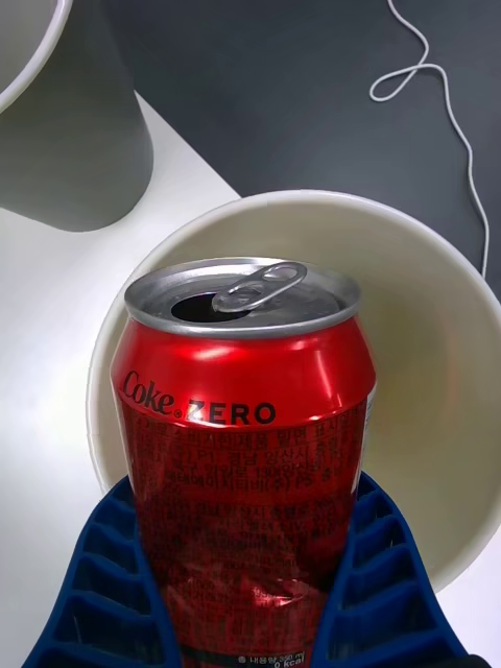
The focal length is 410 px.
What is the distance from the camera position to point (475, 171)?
43.9 centimetres

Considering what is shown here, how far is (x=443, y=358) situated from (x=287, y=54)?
0.400 meters

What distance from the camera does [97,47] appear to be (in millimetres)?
244

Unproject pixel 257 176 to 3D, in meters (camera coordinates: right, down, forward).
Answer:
(0.012, -0.174, 0.443)

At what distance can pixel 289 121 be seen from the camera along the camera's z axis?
44.9cm

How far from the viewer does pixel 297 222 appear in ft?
0.683

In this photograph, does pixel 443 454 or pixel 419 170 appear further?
pixel 419 170

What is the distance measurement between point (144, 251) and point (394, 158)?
0.289m

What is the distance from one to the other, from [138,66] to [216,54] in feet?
0.290

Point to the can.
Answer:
[245,438]

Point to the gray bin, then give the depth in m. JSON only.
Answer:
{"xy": [73, 158], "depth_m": 0.285}

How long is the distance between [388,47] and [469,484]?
18.67 inches

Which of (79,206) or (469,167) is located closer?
(79,206)

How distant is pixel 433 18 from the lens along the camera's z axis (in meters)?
0.453

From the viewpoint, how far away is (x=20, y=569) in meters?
0.424

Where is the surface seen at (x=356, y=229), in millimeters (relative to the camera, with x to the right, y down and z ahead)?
(56, -55, 207)

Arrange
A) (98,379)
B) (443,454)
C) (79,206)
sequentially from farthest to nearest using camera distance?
(79,206)
(443,454)
(98,379)

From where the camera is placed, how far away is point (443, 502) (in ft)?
0.696

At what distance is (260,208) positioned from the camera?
0.636ft
